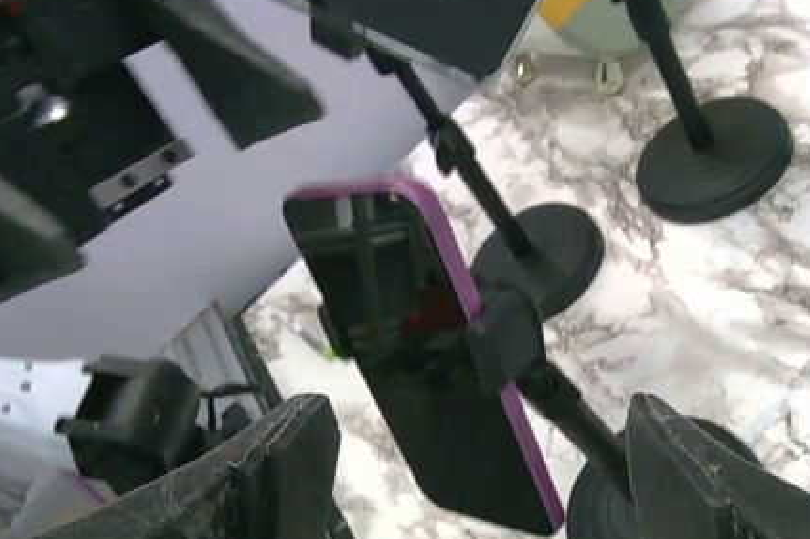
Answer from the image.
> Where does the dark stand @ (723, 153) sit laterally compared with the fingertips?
15.7 cm to the right
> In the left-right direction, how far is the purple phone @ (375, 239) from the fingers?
3.4 cm to the left
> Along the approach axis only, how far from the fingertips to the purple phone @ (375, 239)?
8.7 cm
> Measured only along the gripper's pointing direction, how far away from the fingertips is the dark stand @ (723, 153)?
33.4 cm
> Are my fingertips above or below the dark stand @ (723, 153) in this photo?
below
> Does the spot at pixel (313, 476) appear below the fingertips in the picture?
yes
